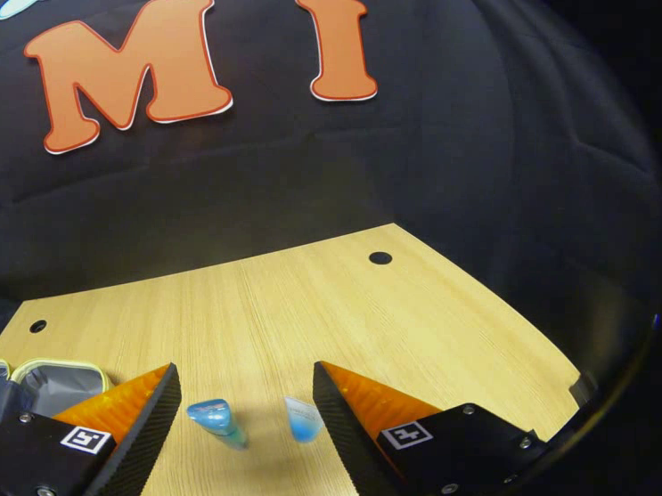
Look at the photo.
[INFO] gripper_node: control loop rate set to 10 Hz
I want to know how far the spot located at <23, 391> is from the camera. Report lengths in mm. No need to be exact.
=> 194 millimetres.
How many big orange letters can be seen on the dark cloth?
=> There are two big orange letters on the dark cloth.
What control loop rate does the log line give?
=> 10 Hz
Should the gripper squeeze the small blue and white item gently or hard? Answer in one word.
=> Gently
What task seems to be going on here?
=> The gripper seems to be about to pick up one of the small items on the table, perhaps to put it in the container.
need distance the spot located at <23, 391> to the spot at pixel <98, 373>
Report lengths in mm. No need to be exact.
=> About 183 millimetres, straight-line.
